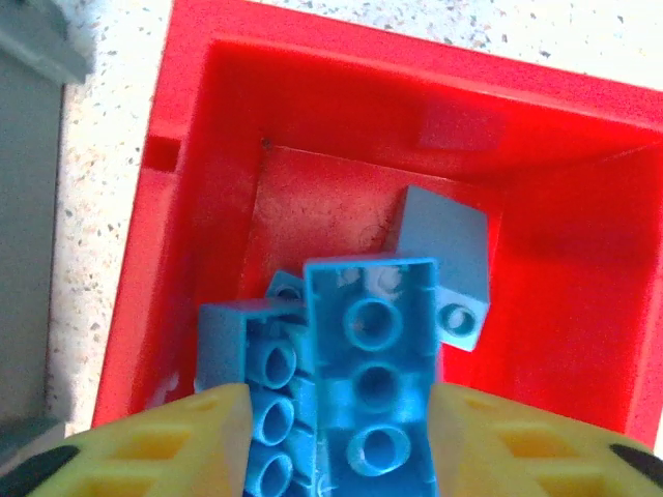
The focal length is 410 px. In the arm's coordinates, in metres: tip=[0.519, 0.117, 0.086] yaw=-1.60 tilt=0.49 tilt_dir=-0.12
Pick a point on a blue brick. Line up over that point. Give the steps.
Blue brick: at (374, 383)
Where the gripper would land: (337, 394)
Gap right in the image ≈ 0.009 m
Gap up in the image ≈ 0.001 m
Image right, in the arm's axes = (cos(yaw), sin(yaw)) = (cos(-1.60), sin(-1.60)) = (-0.029, -1.000)
Image up, in the arm's axes = (-sin(yaw), cos(yaw)) = (1.000, -0.029)
Move = gap right × image right + gap up × image up = 0.009 × (-0.029, -1.000) + 0.001 × (1.000, -0.029) = (0.001, -0.009) m
Target = tip + move = (0.519, 0.117) + (0.001, -0.009) = (0.520, 0.108) m
Length of the move = √(0.001² + (-0.009)²) = 0.009 m
Lined up before moving (within 0.02 m)? 0.009 < 0.02, so yes
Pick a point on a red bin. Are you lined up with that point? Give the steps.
Red bin: at (559, 259)
Where the gripper would land: (337, 394)
Gap right in the image ≈ 0.066 m
Gap up in the image ≈ 0.033 m
Image right, in the arm's axes = (cos(yaw), sin(yaw)) = (cos(-1.60), sin(-1.60)) = (-0.029, -1.000)
Image up, in the arm's axes = (-sin(yaw), cos(yaw)) = (1.000, -0.029)
Move = gap right × image right + gap up × image up = 0.066 × (-0.029, -1.000) + 0.033 × (1.000, -0.029) = (0.031, -0.067) m
Target = tip + move = (0.519, 0.117) + (0.031, -0.067) = (0.550, 0.050) m
Length of the move = √(0.031² + (-0.067)²) = 0.074 m
Lined up (within 0.02 m)? 0.074 ≥ 0.02, so no
